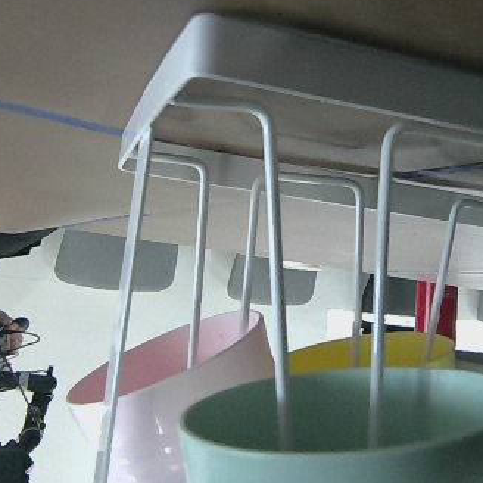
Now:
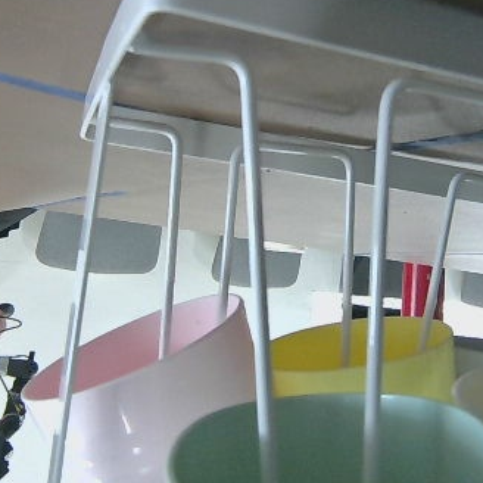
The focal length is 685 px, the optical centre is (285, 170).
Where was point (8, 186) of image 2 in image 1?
[39, 207]
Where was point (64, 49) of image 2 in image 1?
[108, 95]
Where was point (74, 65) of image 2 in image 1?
[116, 107]
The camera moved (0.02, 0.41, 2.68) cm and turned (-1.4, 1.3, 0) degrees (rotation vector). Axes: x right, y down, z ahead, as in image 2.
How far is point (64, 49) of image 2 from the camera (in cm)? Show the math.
Same point in image 1: (108, 95)
Lens distortion: small
Without the rotation = (108, 95) rotated by (1.4, -1.3, 0) degrees = (91, 77)
Parallax in y = 77 − 49 = 28 px
Pixels from centre = 77 − 170 = -93 px
Depth = (focal length × move down − pixels from centre × move ahead) ÷ parallax = (685 × 0.41 − (-93) × 2.68) ÷ 28 = (280.85 − (-249.24)) ÷ 28 = 530.09 ÷ 28 = 18.9 cm
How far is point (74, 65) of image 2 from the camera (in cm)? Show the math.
Same point in image 1: (116, 107)
Lens distortion: small
Without the rotation = (116, 107) rotated by (1.4, -1.3, 0) degrees = (99, 90)
Parallax in x = 99 − 74 = 25 px
Pixels from centre = 99 − 285 = -186 px
Depth = (focal length × move right − pixels from centre × move ahead) ÷ parallax = (685 × 0.02 − (-186) × 2.68) ÷ 25 = (13.7 − (-498.48)) ÷ 25 = 512.18 ÷ 25 = 20.5 cm
